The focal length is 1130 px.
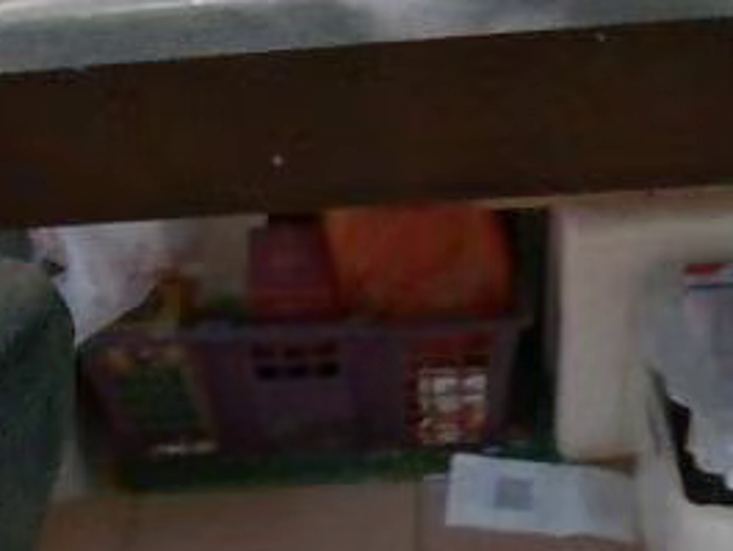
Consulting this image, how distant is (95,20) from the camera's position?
30.8cm

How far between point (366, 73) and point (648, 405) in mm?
622

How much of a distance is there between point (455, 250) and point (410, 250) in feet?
0.13

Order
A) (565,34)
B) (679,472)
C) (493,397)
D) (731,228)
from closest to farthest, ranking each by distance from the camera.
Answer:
(565,34), (679,472), (731,228), (493,397)

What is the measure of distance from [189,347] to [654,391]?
1.351 feet

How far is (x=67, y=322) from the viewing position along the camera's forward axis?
0.10 meters

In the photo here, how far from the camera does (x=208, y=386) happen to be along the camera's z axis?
1.05 meters

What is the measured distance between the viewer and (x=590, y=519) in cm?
103.2

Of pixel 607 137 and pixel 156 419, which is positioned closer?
pixel 607 137

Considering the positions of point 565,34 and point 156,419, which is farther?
point 156,419

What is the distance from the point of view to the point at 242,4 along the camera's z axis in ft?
1.00

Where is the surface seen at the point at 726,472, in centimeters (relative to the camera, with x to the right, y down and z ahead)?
(24.0, 13.1, 75.4)

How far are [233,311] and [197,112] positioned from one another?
0.70 metres

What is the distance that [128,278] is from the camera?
0.98 m

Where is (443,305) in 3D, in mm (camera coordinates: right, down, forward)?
(70, 27, 1011)

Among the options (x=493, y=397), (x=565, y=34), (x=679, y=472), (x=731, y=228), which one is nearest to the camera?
(x=565, y=34)

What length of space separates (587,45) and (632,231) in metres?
0.62

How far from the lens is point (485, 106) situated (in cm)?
32.8

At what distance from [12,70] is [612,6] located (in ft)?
0.55

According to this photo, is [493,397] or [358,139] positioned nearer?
[358,139]

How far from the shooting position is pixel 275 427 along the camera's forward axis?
3.556ft

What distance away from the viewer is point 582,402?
40.44 inches

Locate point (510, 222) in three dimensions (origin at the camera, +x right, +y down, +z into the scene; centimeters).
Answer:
(12.7, -4.6, 99.1)
